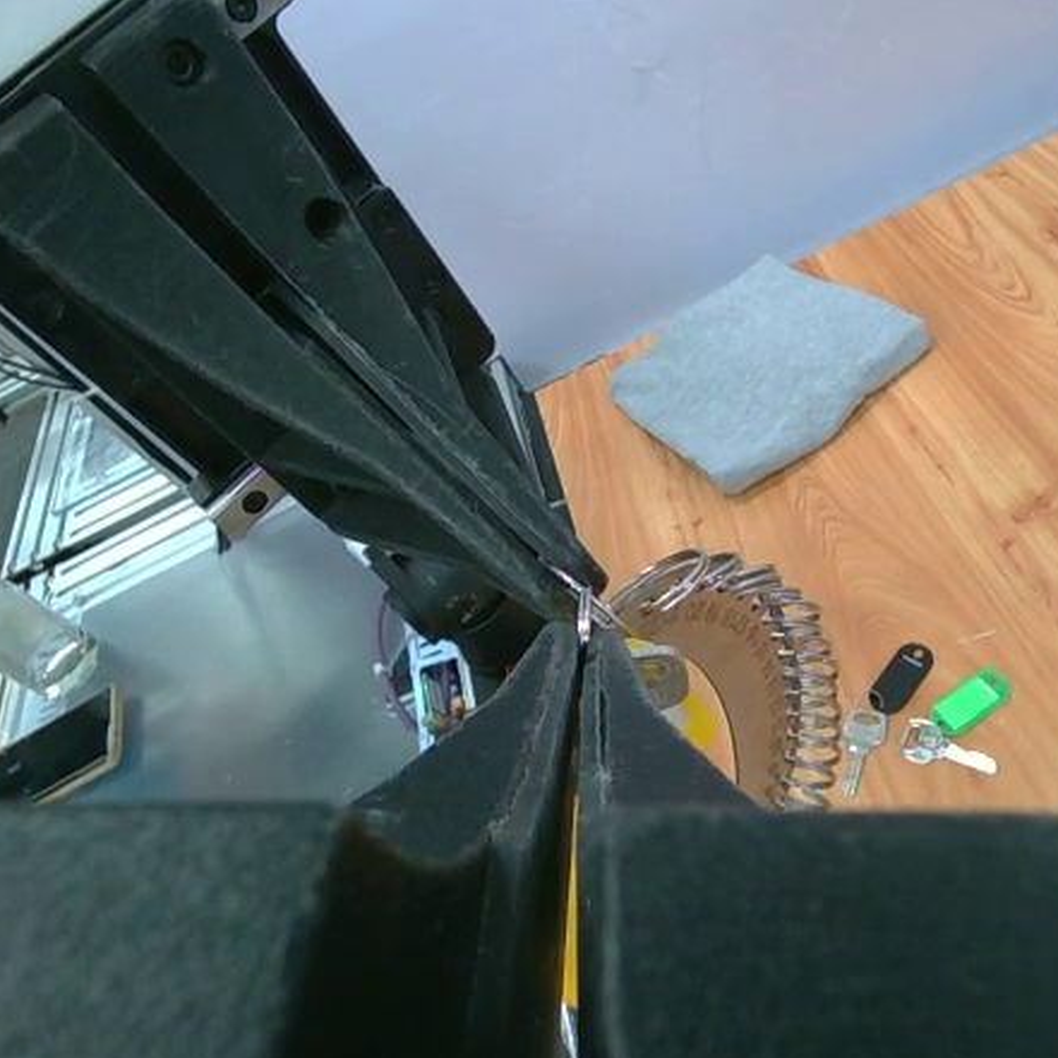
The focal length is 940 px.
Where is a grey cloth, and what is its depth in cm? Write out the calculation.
Location: (756, 377)
Edge pixels: (675, 447), (853, 289)
Span in pixels = sqrt((853 - 675)^2 + (447 - 289)^2) = 238 px
Physical span: about 18.9 cm
Distance from the camera = focal length * physical span / span in pixels = 940 * 18.9 / 238 = 74.6 cm
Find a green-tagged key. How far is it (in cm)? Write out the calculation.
Location: (980, 696)
Edge pixels: (939, 725), (1006, 678)
Span in pixels = sqrt((1006 - 939)^2 + (725 - 678)^2) = 82 px
Physical span: about 4.7 cm
Distance from the camera = focal length * physical span / span in pixels = 940 * 4.7 / 82 = 53.9 cm
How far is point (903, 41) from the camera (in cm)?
74.5
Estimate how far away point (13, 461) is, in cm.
114.9
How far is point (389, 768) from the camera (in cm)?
64.6
